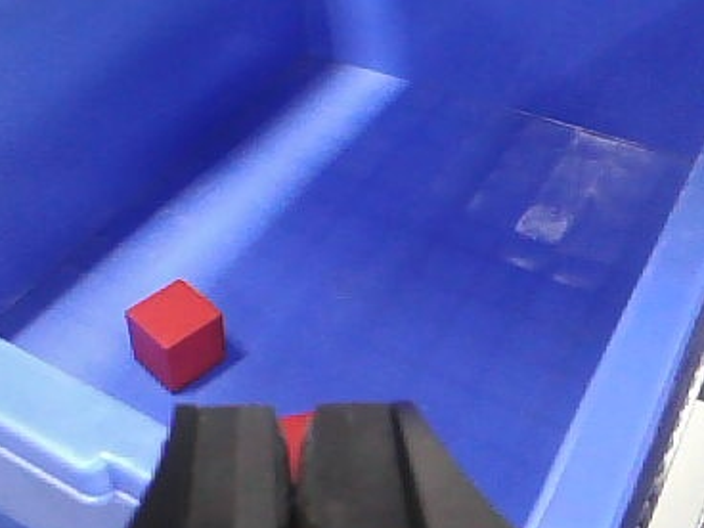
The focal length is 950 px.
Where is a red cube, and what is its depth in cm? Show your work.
Location: (178, 343)
Opposite edges: (139, 358), (219, 310)
Apparent span = √((219 − 139)² + (358 − 310)²) = 93 px
True span ≈ 4.9 cm
Distance from the camera = focal length × true span / apparent span = 950 × 4.9 / 93 = 50.1 cm
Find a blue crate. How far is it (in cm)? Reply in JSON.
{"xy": [437, 104], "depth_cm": 68.1}
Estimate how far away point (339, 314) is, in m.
0.522
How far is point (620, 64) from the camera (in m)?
0.608
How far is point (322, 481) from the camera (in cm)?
9.9
